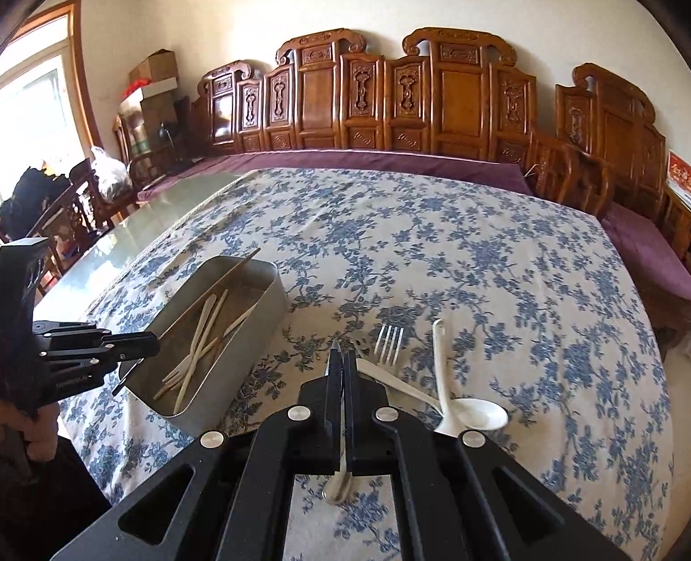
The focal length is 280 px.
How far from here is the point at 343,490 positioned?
0.174m

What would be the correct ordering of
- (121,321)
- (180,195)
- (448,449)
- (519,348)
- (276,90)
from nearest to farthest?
1. (448,449)
2. (519,348)
3. (121,321)
4. (180,195)
5. (276,90)

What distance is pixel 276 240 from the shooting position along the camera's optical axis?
0.443m

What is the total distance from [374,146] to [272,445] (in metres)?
1.361

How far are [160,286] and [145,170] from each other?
156.8 cm

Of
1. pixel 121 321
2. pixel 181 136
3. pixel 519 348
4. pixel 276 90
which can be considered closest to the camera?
pixel 519 348

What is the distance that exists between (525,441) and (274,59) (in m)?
1.838

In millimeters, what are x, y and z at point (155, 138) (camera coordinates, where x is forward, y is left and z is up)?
(1398, 1314, 1009)

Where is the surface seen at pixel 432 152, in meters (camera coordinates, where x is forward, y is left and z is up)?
(1.125, -0.399, 0.587)

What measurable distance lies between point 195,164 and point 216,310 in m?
1.684

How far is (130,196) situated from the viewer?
54.35 inches

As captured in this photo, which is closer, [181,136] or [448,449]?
[448,449]

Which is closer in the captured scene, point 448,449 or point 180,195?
point 448,449

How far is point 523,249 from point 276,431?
0.449 meters

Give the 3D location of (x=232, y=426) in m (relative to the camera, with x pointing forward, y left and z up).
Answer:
(0.222, 0.108, -0.139)

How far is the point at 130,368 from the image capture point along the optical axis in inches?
8.88

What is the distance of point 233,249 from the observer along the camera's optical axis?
45.1cm

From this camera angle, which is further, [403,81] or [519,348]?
[403,81]

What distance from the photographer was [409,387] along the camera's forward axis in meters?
0.233

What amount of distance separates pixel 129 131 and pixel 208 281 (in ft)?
6.424

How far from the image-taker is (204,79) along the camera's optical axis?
4.425 feet

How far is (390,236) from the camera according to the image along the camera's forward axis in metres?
0.432

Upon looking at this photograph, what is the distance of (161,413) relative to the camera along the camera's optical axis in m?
0.226
